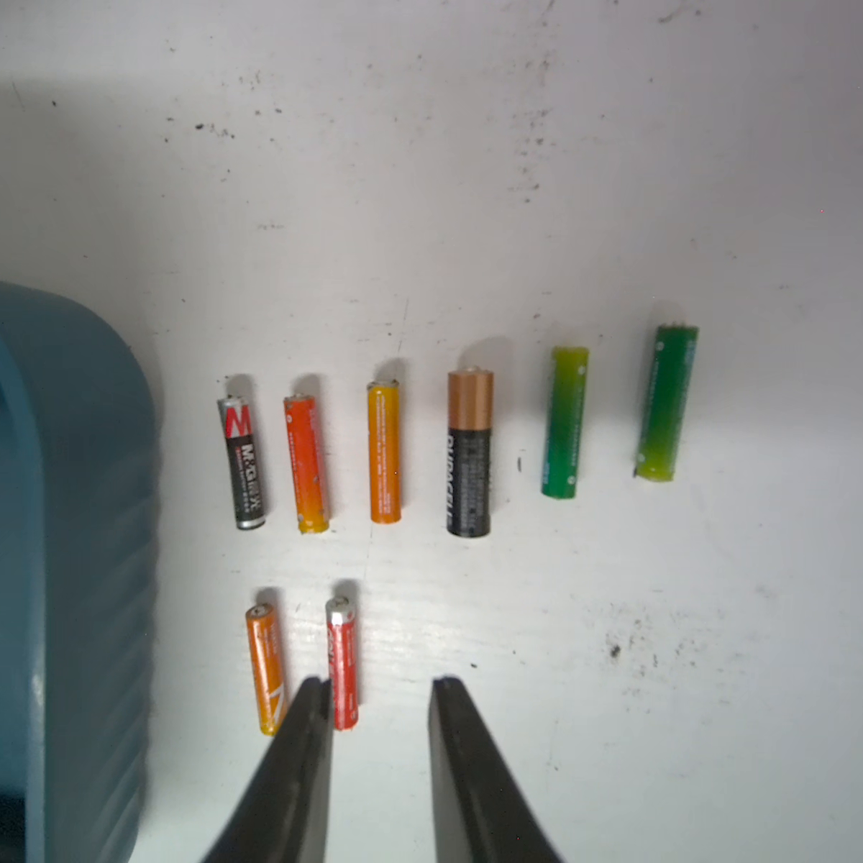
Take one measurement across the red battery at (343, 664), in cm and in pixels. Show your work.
Physical size: about 4.5 cm
Edge pixels: (341, 596), (345, 730)
Size in the image = sqrt((345 - 341)^2 + (730 - 596)^2) = 134 px
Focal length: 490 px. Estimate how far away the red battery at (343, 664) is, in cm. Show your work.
Distance = focal length * physical size / size in the image = 490 * 4.5 / 134 = 16.5 cm
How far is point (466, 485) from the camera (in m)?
0.147
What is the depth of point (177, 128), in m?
0.156
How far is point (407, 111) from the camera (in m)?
0.146
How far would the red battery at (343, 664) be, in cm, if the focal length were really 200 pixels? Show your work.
Distance = focal length * physical size / size in the image = 200 * 4.5 / 134 = 6.7 cm
